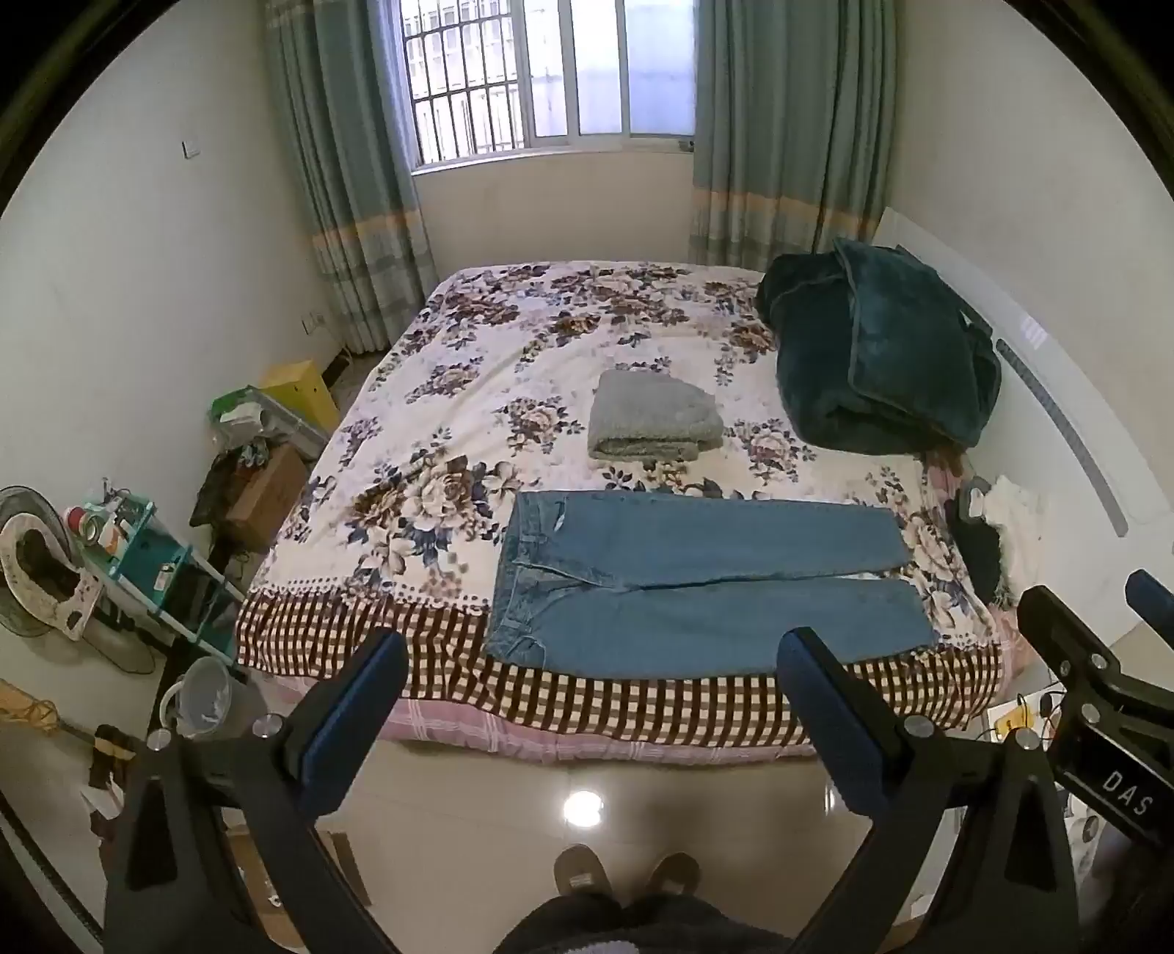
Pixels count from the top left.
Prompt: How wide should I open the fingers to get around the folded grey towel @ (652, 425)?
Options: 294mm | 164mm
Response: 294mm

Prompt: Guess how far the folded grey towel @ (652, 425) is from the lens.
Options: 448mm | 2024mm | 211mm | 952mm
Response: 952mm

